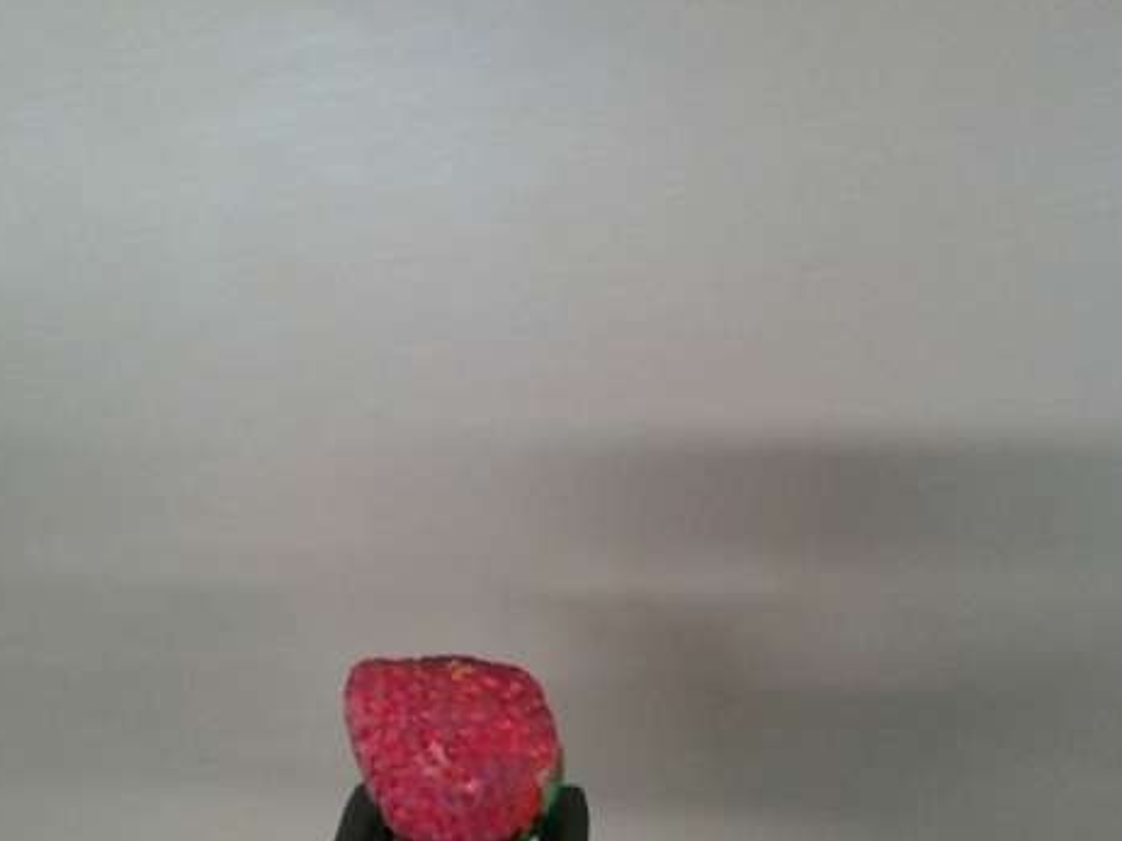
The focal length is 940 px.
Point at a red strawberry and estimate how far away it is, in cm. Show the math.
Pixel: (457, 749)
Edges: (360, 763), (559, 763)
Apparent size = 559 − 360 = 199 px
Real size ≈ 3.0 cm
Depth = focal length × real size ÷ apparent size = 940 × 3.0 ÷ 199 = 14.2 cm
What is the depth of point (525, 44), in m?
0.235
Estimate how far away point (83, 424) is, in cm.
26.6
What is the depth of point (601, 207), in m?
0.241
